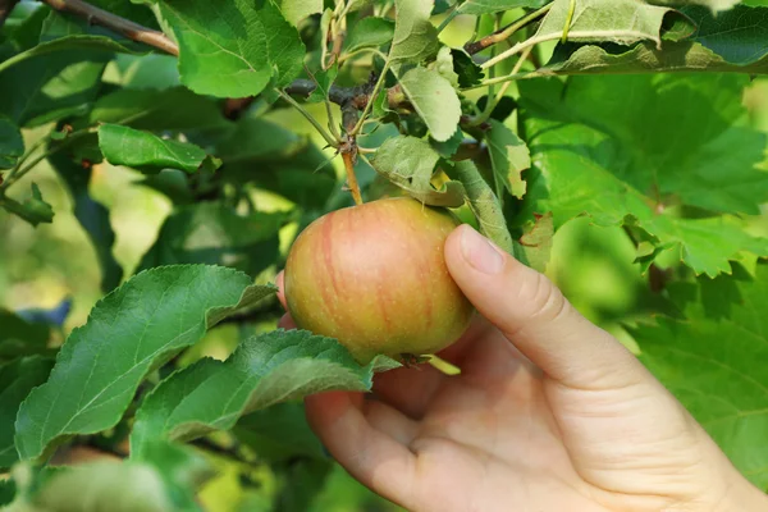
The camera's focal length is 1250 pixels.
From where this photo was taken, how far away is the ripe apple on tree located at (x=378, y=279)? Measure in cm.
Approximately 36.9 centimeters.

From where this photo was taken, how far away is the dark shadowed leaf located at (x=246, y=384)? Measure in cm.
Approximately 34.4 centimeters.

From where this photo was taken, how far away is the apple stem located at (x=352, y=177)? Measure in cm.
Approximately 38.9 centimeters.

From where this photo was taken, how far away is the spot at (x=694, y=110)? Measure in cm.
Approximately 48.8 centimeters.

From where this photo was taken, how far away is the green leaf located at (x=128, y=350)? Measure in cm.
Approximately 36.3 centimeters.

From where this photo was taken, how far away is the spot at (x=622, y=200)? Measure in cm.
Approximately 45.2 centimeters.

